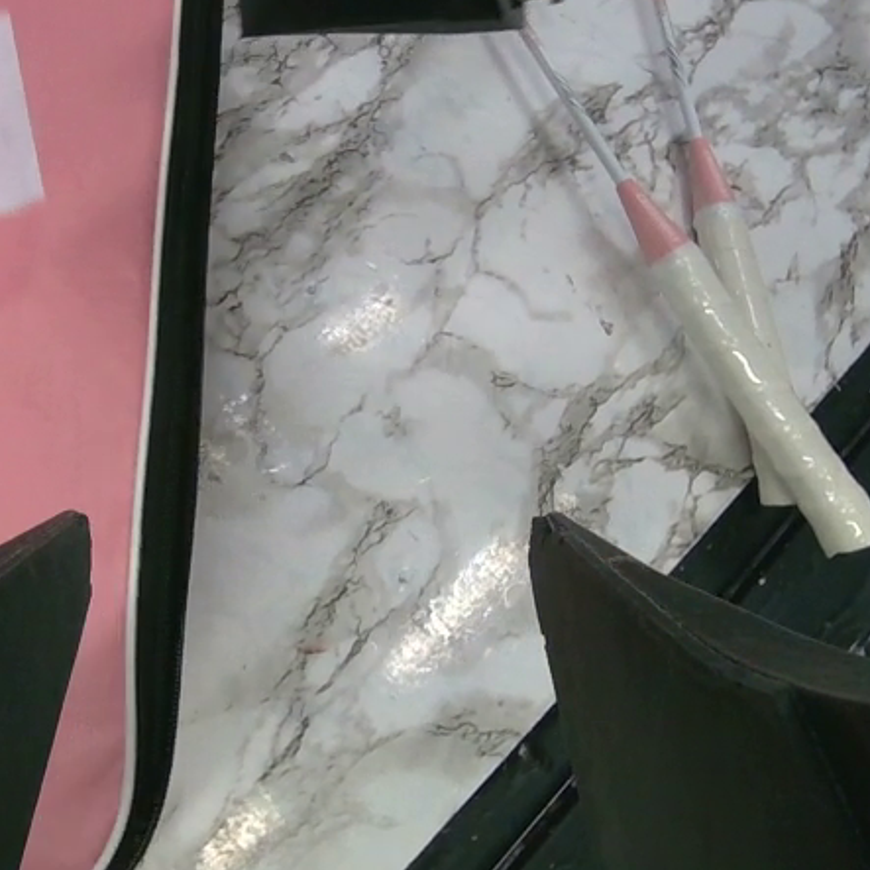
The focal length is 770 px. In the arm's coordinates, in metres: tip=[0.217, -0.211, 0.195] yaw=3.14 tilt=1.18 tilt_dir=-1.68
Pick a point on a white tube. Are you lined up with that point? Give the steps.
White tube: at (837, 509)
Where the gripper would land if it went straight down: (222, 599)
Gap right in the image: about 0.272 m
Gap up in the image: about 0.039 m
Image right, in the arm's axes = (cos(yaw), sin(yaw)) = (cos(3.14), sin(3.14)) = (-1.000, 0.002)
Image up, in the arm's axes = (-sin(yaw), cos(yaw)) = (-0.002, -1.000)
Move = gap right * image right + gap up * image up = 0.272 * (-1.000, 0.002) + 0.039 * (-0.002, -1.000) = (-0.272, -0.038) m
Target = tip + move = (0.217, -0.211) + (-0.272, -0.038) = (-0.055, -0.249) m
Length of the move = sqrt((-0.272)^2 + (-0.038)^2) = 0.275 m
Lined up (within 0.02 m)? 0.275 >= 0.02, so no
